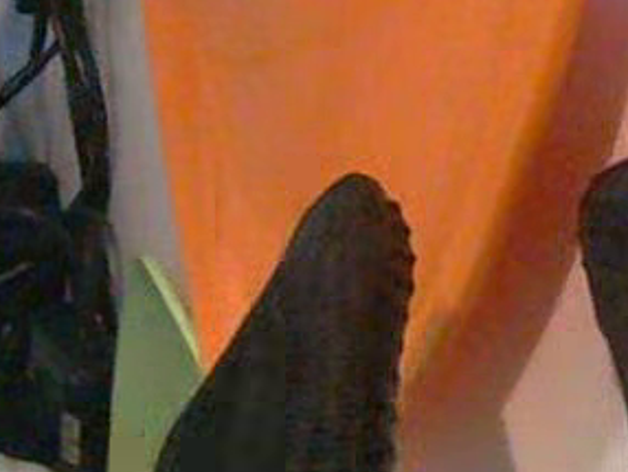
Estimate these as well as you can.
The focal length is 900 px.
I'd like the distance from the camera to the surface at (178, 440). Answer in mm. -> 70 mm
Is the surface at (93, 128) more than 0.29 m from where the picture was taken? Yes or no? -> yes
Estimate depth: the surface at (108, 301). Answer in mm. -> 439 mm
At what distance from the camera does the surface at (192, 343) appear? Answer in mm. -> 286 mm
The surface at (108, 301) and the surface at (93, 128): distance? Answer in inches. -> 3.2 in
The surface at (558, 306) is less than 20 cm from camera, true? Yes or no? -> yes
